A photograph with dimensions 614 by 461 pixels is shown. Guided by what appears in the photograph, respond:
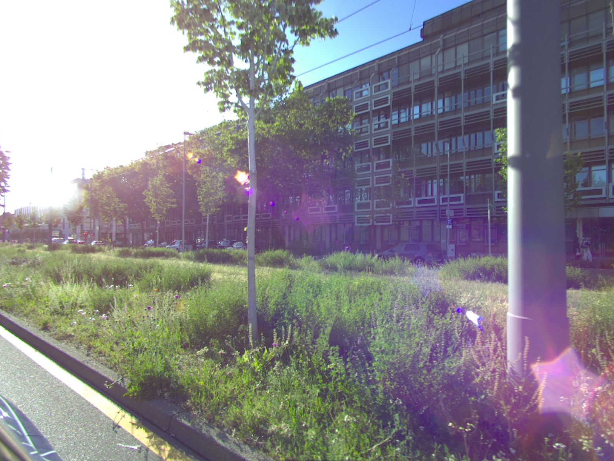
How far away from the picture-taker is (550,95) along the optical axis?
2414mm

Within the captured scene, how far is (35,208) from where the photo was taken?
193 ft

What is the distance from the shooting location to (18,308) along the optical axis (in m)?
7.57

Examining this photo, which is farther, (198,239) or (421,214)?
(198,239)

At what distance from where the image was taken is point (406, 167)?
39017 millimetres

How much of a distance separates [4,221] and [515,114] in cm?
9077

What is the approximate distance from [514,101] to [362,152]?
1648 inches

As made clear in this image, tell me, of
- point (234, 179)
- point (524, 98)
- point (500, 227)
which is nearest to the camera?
point (524, 98)

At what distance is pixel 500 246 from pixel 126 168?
62.7 meters

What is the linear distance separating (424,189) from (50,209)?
144 feet

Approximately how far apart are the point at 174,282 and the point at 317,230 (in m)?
39.1

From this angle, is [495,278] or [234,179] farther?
[234,179]

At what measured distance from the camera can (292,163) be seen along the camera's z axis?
34.6 metres

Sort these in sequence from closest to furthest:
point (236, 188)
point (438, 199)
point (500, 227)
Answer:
point (500, 227) < point (438, 199) < point (236, 188)

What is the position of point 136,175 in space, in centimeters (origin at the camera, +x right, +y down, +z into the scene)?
(-2874, -903, 6581)

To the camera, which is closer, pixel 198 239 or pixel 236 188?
pixel 236 188

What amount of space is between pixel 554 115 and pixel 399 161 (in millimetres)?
38746

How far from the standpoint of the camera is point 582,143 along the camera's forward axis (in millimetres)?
30290

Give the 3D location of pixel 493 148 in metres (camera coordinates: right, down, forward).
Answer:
(15.87, -6.73, 31.90)

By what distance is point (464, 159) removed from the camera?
3366cm

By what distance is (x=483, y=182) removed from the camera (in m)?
33.5

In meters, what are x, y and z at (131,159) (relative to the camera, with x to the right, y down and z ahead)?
(-34.00, -13.38, 75.63)

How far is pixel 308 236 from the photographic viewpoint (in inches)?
1952
